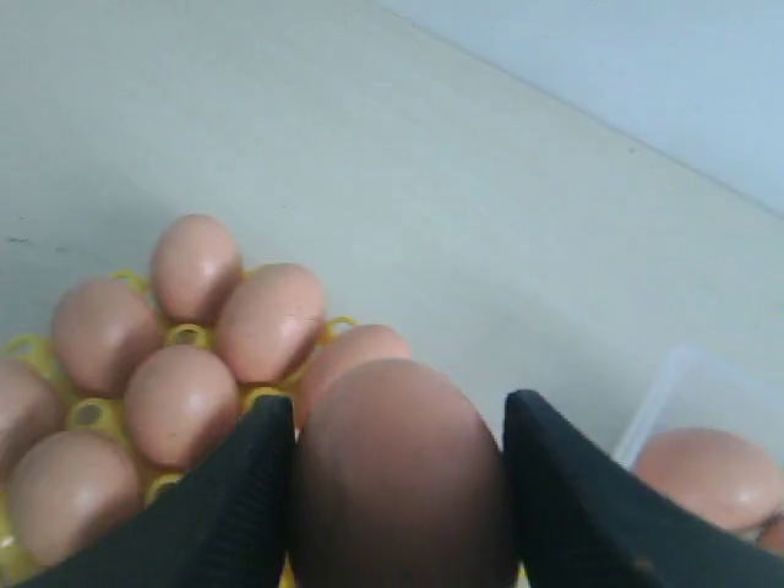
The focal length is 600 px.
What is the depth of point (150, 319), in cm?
25.4
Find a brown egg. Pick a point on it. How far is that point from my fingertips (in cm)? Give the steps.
Where the fingertips would meet: at (397, 440), depth ≈ 12.0 cm
Brown egg: at (401, 493), depth ≈ 9.3 cm
Ahead = object depth − fingertip depth = 9.3 − 12.0 = -2.7 cm
Right of the fingertips ≈ 0.0 cm
Down from the fingertips ≈ 0.0 cm
Straight-line distance = √(ahead² + right² + down²) = √((-2.7)² + 0.0² + 0.0²) = 2.7 cm
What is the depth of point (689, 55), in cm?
37.9
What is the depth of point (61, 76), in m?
0.43
